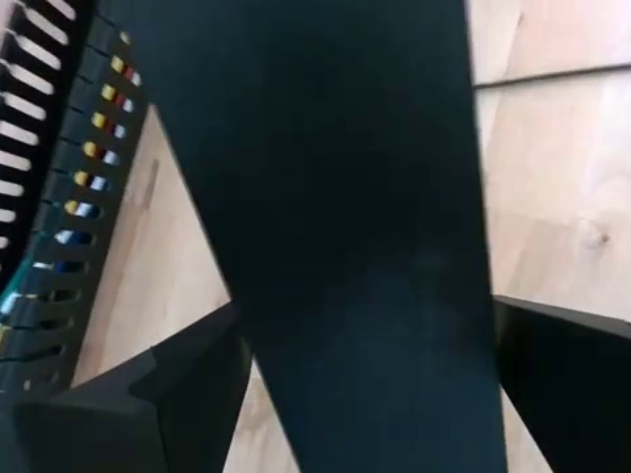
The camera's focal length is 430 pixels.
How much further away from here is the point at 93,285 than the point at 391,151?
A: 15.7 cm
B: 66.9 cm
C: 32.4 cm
A
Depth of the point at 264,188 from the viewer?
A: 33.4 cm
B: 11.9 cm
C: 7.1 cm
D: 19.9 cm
C
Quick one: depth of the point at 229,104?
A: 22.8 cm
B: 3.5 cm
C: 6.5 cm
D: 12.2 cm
C
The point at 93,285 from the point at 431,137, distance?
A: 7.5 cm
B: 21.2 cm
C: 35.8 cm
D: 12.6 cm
B
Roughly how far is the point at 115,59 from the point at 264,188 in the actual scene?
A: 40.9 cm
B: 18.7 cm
B
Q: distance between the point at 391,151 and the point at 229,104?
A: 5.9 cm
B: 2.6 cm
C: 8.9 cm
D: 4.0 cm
B
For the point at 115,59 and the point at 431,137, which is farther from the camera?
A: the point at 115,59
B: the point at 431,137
A
